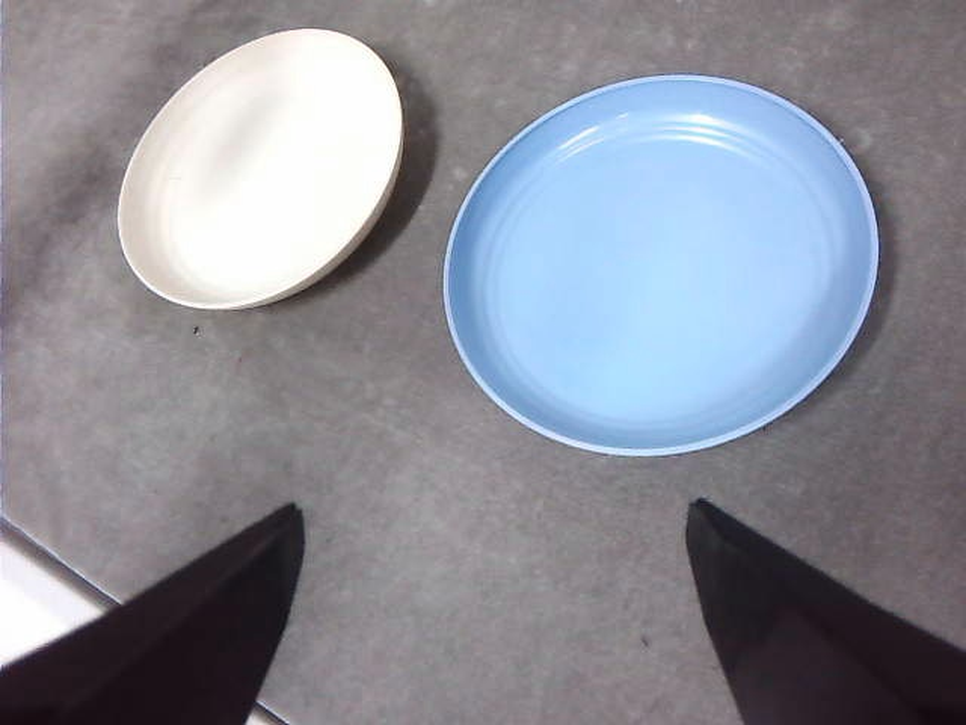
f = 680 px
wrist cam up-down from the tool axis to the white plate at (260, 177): Up by 2 centimetres
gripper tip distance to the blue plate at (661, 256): 25 centimetres
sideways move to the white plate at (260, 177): Left by 15 centimetres
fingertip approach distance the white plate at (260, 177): 35 centimetres
